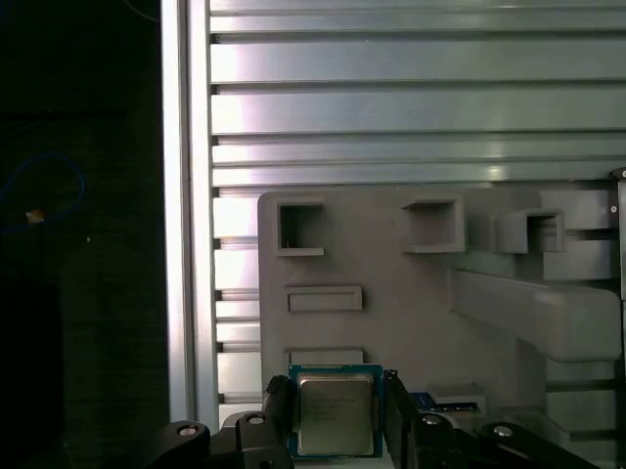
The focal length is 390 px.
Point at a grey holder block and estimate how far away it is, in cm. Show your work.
Position in the image: (437, 215)
Edges: (433, 194), (435, 252)
Size in pixels = √((435 - 433)² + (252 - 194)²) = 58 px
Actual size ≈ 4.0 cm
Depth = focal length × actual size / size in pixels = 390 × 4.0 / 58 = 26.9 cm
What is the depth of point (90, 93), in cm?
113.3
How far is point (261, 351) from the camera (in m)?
0.291
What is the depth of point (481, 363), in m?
0.294
